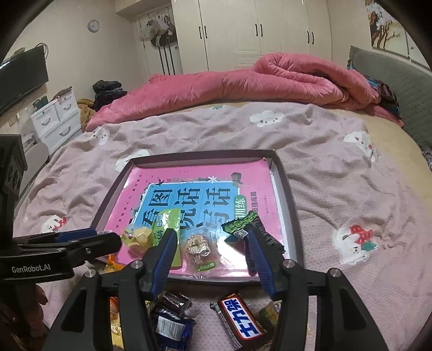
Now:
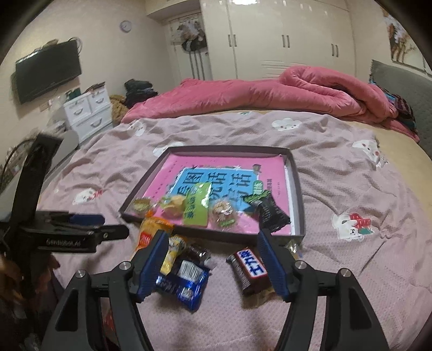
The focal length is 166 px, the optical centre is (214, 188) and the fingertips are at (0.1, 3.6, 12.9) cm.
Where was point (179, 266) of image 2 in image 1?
[156, 322]
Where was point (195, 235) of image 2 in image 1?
[169, 280]
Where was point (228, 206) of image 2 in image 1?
[205, 244]
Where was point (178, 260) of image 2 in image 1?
[154, 315]
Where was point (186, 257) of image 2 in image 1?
[162, 309]
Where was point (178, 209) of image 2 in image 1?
[144, 247]
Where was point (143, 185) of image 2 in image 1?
[106, 209]
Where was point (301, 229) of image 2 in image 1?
[298, 257]
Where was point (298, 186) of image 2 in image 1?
[290, 199]
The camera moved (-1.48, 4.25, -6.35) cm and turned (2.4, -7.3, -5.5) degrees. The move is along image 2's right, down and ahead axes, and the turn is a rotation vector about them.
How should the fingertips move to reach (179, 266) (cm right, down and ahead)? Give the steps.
Match in image 1: (156, 322)
Lens distortion: too large to triangulate
Depth by eye ~ 19.0 cm
Right of the camera ~ -4.4 cm
Down from the camera ~ 9.8 cm
From the fingertips = (right, down, depth) - fingertips = (-4.4, 9.8, 19.0) - (0.1, 3.6, 12.9) = (-4.5, 6.2, 6.1) cm
Is that point where the fingertips would close? no
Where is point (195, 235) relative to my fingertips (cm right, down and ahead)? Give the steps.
Match in image 1: (169, 280)
Lens distortion: too large to triangulate
Depth by eye ~ 23.1 cm
Right of the camera = (x - centre x) * depth / focal length = (195 - 214) * 23.1 / 166 = -2.6 cm
Down from the camera = (y - centre y) * depth / focal length = (235 - 188) * 23.1 / 166 = 6.5 cm
From the fingertips = (right, down, depth) - fingertips = (-2.6, 6.5, 23.1) - (0.1, 3.6, 12.9) = (-2.7, 2.9, 10.2) cm
Is that point where the fingertips would close? no
